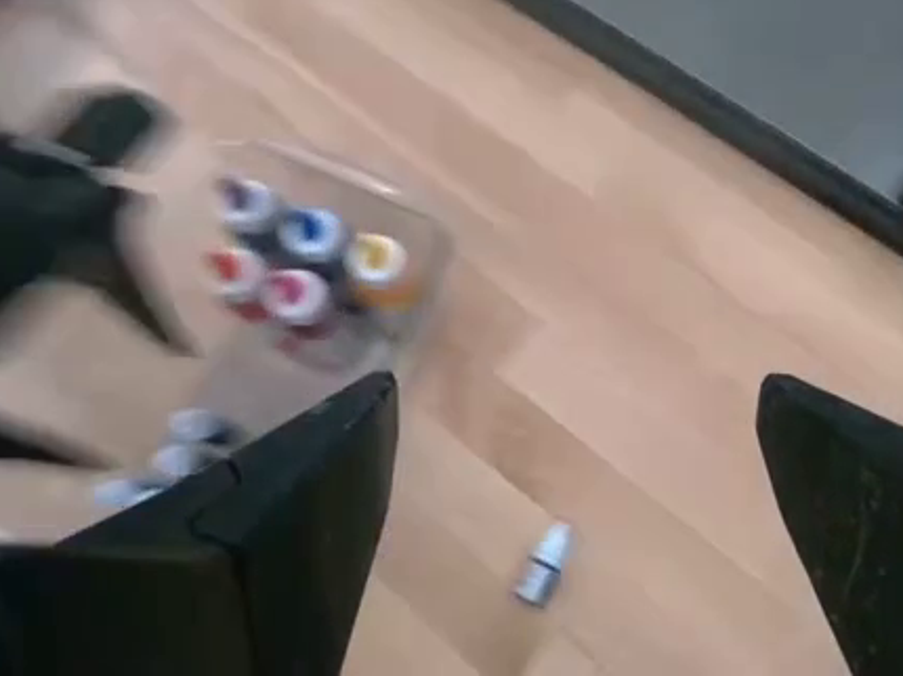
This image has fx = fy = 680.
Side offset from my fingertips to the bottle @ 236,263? 166 mm to the left
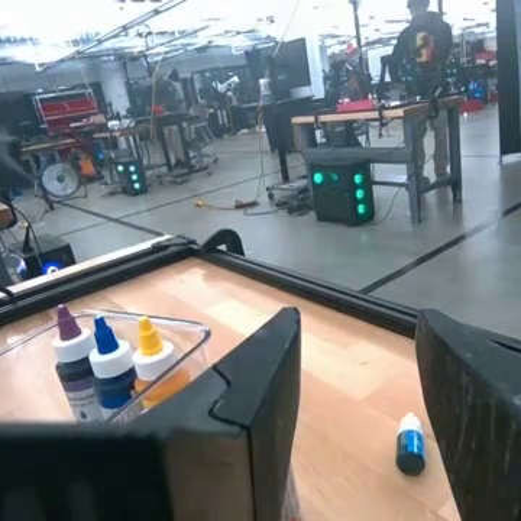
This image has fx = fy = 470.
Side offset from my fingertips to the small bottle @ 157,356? 111 mm to the left
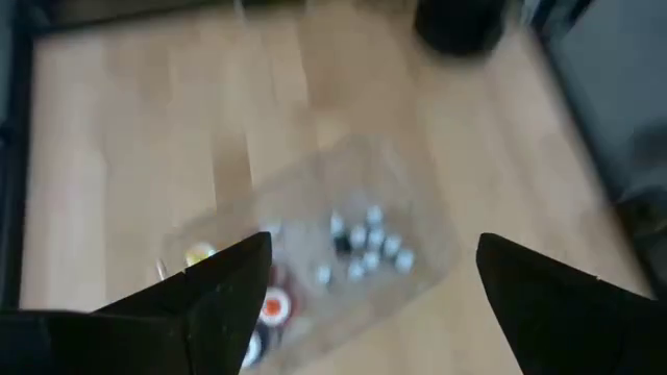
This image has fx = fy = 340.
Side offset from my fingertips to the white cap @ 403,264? 67 mm to the right
